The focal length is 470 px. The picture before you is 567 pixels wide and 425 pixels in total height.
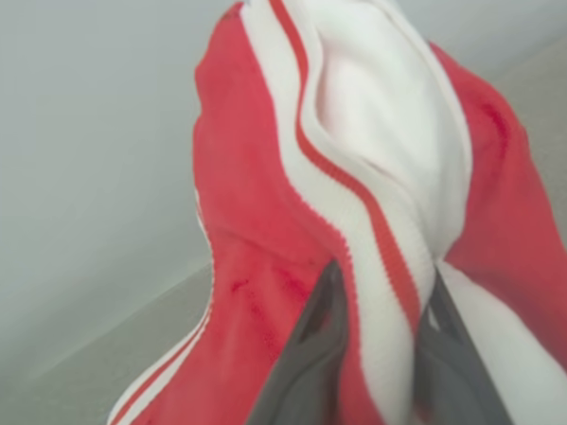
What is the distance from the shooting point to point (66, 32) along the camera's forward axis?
375 millimetres

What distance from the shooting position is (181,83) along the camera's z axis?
1.402ft

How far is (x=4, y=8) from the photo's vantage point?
35.4 cm

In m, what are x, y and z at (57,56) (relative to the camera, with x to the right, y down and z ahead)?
(-0.162, -0.114, 0.386)

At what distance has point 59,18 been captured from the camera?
367mm

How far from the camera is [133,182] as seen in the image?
1.594 feet

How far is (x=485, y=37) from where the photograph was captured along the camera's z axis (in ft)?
1.599

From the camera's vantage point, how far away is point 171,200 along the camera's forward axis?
1.684 ft

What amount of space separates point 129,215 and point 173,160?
79 millimetres

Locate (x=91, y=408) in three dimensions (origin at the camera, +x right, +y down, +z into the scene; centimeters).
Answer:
(-12.0, 12.5, 31.8)

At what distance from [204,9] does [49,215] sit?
23.9 cm

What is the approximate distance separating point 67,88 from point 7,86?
0.038 metres

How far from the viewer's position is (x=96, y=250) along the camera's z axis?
1.736 feet

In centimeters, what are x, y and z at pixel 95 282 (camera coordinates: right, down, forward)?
(-19.4, 7.5, 53.5)

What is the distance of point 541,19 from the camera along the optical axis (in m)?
0.495
